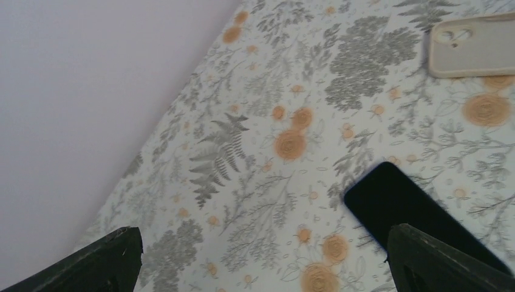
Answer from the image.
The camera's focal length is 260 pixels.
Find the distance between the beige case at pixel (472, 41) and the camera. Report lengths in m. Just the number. 0.306
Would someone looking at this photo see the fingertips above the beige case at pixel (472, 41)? no
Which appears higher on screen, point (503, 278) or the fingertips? the fingertips
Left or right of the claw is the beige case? right
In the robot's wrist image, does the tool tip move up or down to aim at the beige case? up
